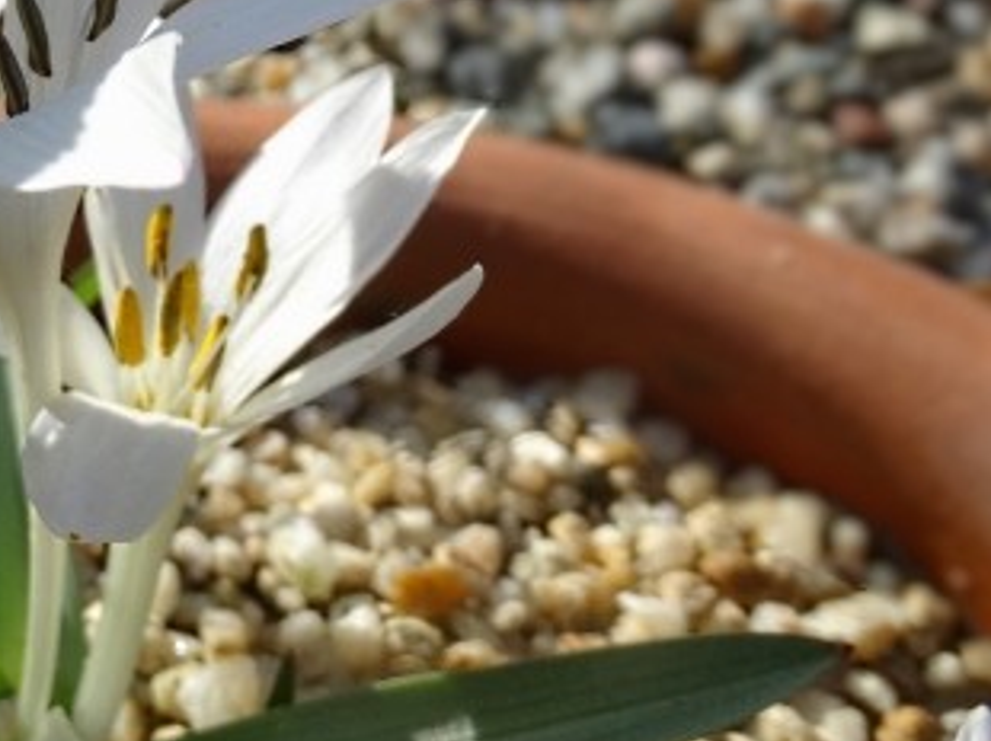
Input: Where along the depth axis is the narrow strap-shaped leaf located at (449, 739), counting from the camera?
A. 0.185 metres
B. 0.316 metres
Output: A. 0.185 metres
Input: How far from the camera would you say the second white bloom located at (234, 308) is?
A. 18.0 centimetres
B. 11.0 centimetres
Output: A. 18.0 centimetres
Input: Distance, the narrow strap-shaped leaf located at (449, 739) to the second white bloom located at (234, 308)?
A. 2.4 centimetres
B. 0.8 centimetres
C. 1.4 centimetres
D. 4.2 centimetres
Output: A. 2.4 centimetres
